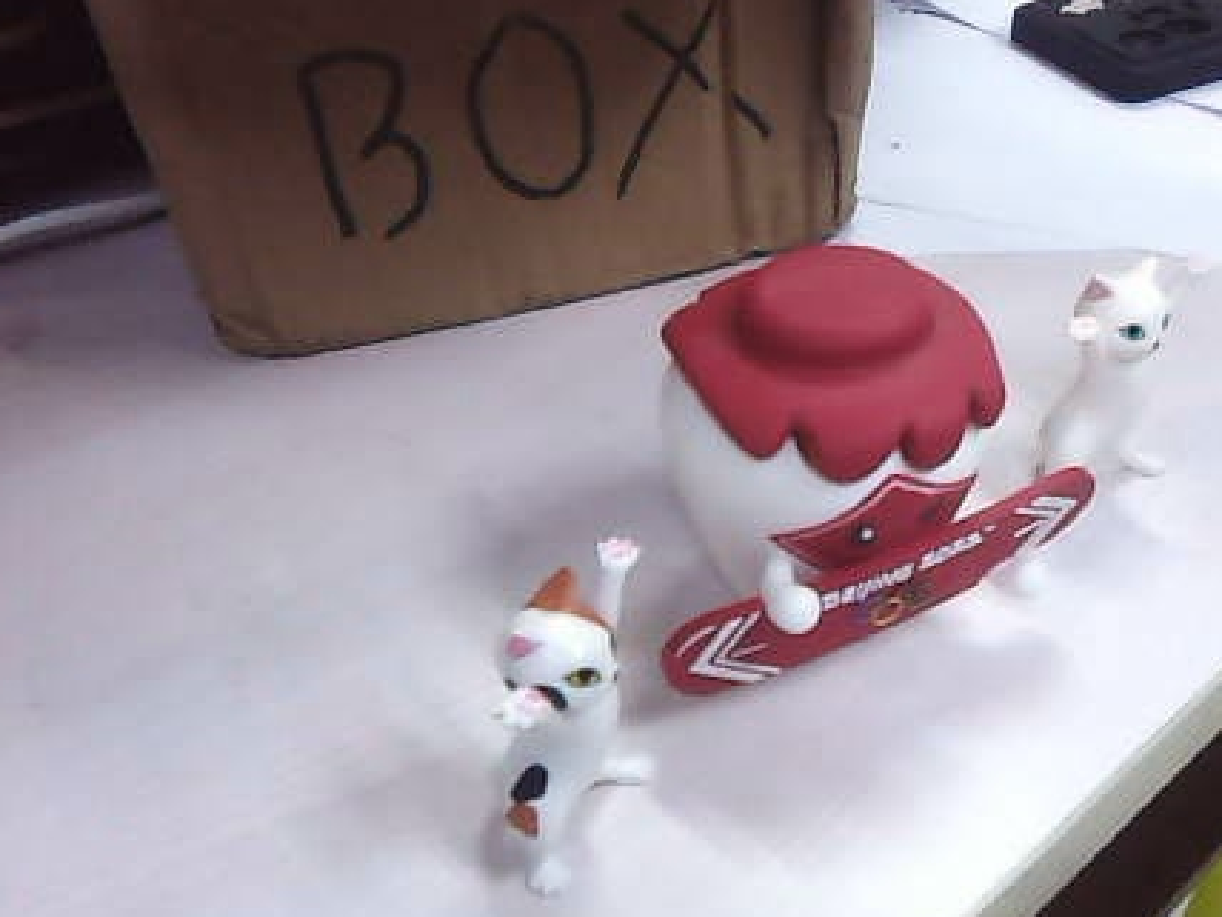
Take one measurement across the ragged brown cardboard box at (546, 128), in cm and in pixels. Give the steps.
Physical size ≈ 19.1 cm
Opposite edges: (138, 128), (857, 128)
Size in the image = 857 - 138 = 719 px
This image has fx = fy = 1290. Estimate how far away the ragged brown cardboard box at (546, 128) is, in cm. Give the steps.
Distance = focal length × physical size / size in the image = 1290 × 19.1 / 719 = 34.3 cm
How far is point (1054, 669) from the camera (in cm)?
26.4
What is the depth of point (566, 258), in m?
0.367
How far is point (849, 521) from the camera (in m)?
0.231
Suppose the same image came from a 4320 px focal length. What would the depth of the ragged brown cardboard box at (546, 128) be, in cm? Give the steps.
Distance = focal length × physical size / size in the image = 4320 × 19.1 / 719 = 114.8 cm
